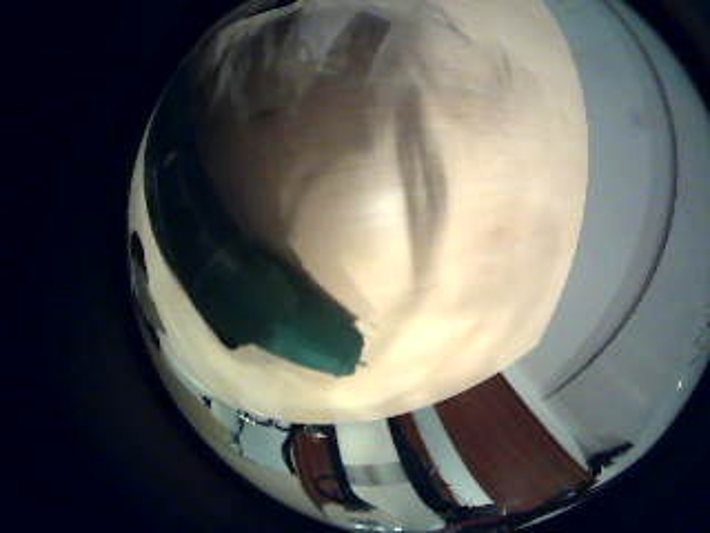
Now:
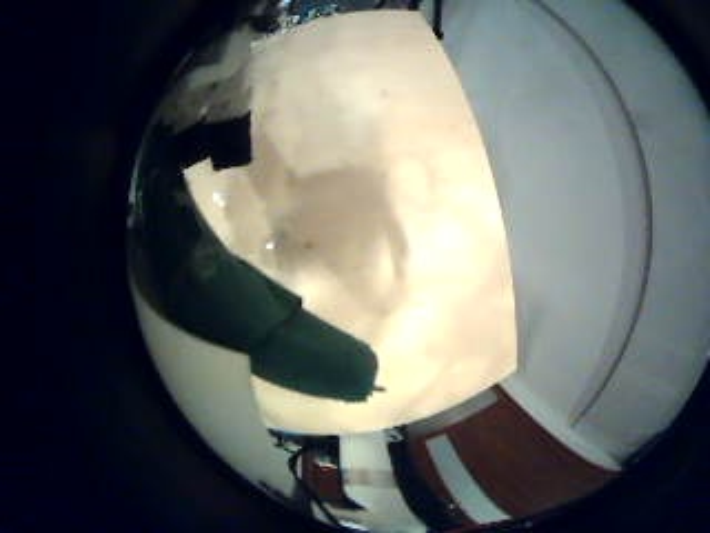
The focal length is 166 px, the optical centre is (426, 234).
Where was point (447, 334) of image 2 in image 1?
[499, 318]
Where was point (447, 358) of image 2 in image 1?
[486, 346]
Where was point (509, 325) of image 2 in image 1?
[553, 299]
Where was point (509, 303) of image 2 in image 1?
[563, 273]
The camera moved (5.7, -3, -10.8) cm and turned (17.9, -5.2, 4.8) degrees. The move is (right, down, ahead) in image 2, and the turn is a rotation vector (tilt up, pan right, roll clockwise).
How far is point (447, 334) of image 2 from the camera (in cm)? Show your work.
Match in image 1: (499, 318)
Lens distortion: too large to triangulate
Estimated depth ≈ 20.8 cm
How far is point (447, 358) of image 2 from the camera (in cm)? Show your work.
Match in image 1: (486, 346)
Lens distortion: too large to triangulate
Estimated depth ≈ 21.0 cm
